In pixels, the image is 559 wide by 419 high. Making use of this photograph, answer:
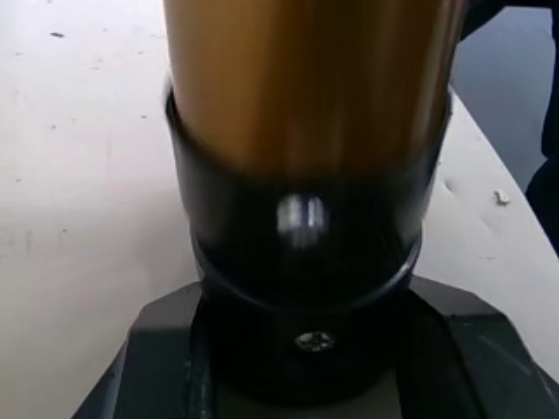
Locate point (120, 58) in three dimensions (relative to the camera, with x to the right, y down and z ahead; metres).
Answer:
(-0.032, -0.031, 0.138)

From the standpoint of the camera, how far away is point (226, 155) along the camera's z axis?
0.208 feet

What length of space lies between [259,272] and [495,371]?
2.6 centimetres

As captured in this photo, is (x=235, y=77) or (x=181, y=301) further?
(x=181, y=301)

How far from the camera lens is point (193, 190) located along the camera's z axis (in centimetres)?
7.1

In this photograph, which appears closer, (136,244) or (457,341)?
(457,341)

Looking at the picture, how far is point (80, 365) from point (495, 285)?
6.5cm

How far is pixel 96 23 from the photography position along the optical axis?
14.4cm

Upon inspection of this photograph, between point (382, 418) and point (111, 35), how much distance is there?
94 mm

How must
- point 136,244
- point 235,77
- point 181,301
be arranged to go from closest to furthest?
point 235,77, point 181,301, point 136,244

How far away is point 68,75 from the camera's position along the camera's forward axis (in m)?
0.132

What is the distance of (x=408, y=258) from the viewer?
0.078 metres

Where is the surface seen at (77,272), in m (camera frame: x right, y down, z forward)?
(-0.031, 0.010, 0.104)

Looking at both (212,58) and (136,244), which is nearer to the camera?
(212,58)

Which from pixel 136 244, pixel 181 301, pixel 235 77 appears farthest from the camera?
pixel 136 244

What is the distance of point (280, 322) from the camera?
0.077 m

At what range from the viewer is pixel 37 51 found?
13.6cm

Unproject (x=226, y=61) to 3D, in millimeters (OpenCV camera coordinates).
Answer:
(-5, -12, 57)

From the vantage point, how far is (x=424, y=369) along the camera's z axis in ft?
0.258

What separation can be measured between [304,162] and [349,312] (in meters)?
0.022

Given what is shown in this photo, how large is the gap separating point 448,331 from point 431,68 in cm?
2.9

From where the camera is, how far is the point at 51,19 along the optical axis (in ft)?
0.468

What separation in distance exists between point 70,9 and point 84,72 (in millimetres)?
21
